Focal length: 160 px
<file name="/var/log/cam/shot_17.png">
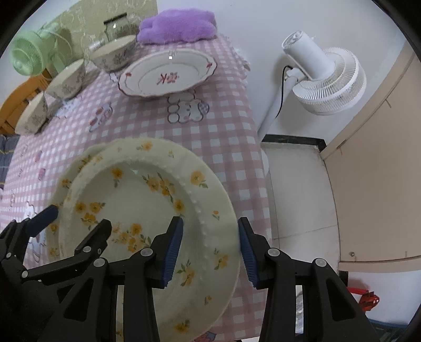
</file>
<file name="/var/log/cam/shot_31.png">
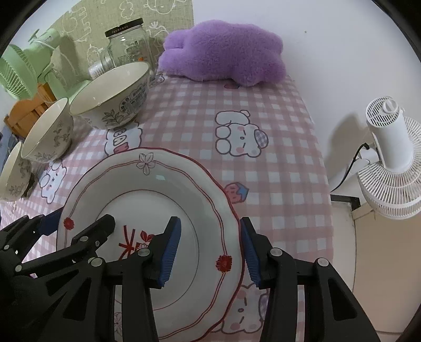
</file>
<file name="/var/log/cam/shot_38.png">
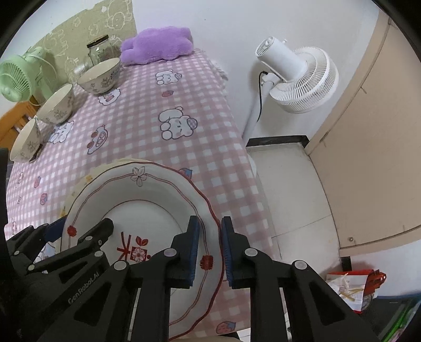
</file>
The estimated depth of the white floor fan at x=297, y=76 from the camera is 0.38 m.
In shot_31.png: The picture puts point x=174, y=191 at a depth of 0.13 m.
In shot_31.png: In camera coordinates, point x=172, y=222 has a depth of 0.11 m.
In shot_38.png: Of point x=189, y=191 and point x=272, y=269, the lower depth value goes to point x=272, y=269.
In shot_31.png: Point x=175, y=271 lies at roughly 0.11 m from the camera.
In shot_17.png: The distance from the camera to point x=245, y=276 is 0.15 m.
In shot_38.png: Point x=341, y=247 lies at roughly 0.80 m from the camera.
